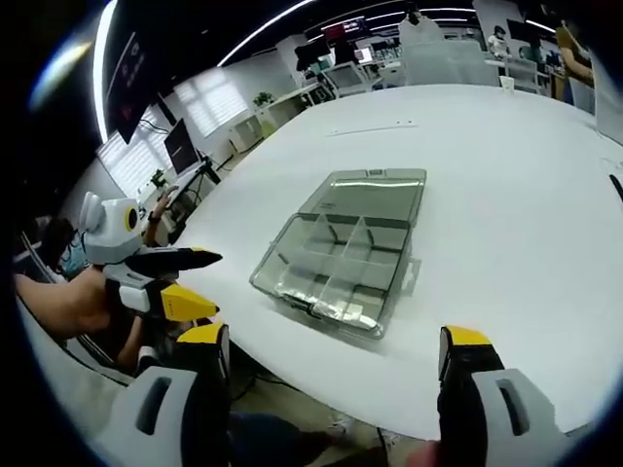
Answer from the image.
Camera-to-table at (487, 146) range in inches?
11.2 in

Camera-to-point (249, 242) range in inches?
14.7 in

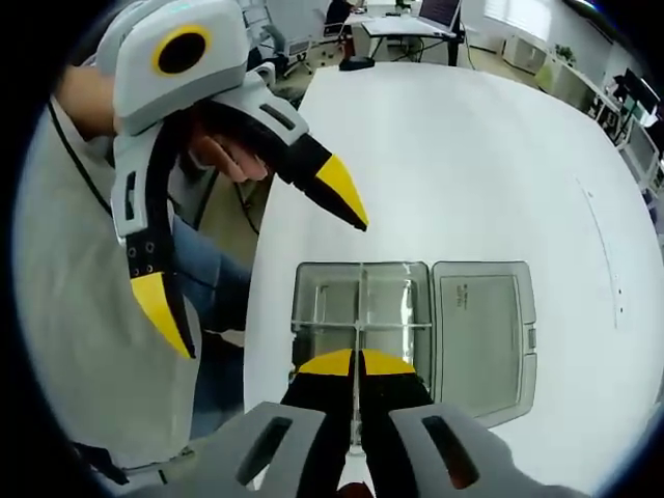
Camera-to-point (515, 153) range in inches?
10.8 in

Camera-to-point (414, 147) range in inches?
11.7 in

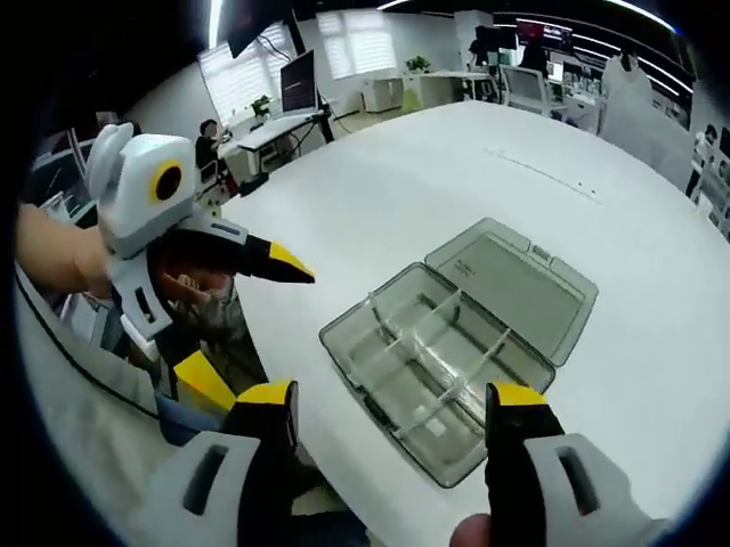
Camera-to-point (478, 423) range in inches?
6.4 in

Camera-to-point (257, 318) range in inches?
11.1 in

